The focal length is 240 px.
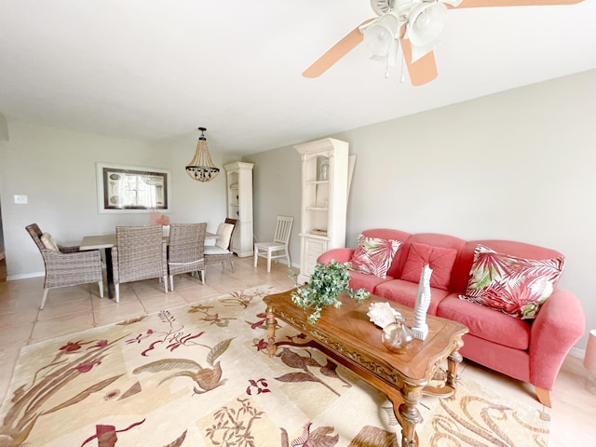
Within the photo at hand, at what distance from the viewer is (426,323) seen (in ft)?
4.82

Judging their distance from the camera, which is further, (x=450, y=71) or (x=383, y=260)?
(x=383, y=260)

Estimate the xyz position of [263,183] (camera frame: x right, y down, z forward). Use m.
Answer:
(-0.78, -0.88, 5.31)

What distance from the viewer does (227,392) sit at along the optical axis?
1588 mm

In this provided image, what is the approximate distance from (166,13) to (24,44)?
1.20m

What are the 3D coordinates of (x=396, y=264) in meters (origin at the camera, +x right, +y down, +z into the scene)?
(1.13, 0.48, 2.76)

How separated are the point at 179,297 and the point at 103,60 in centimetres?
256

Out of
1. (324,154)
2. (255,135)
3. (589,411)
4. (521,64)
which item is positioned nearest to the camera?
(589,411)

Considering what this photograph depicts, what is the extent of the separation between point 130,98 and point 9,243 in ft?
10.4

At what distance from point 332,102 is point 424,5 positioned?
1.68 metres

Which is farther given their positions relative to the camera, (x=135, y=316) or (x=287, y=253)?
(x=287, y=253)

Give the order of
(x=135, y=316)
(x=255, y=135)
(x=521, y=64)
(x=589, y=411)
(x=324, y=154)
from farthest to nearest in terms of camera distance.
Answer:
(x=255, y=135) → (x=324, y=154) → (x=135, y=316) → (x=521, y=64) → (x=589, y=411)

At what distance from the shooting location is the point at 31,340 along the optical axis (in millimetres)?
2125

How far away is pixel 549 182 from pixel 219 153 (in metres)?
5.36

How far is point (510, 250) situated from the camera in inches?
84.2

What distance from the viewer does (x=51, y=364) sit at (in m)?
1.83

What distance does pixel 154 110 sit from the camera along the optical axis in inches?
116

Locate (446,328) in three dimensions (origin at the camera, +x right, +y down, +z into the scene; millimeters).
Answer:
(918, 647, 1477)

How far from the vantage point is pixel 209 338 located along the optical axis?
86.6 inches

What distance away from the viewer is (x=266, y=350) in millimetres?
2025

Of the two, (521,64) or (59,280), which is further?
(59,280)

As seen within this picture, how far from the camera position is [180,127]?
3586 mm

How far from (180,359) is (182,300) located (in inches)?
49.3
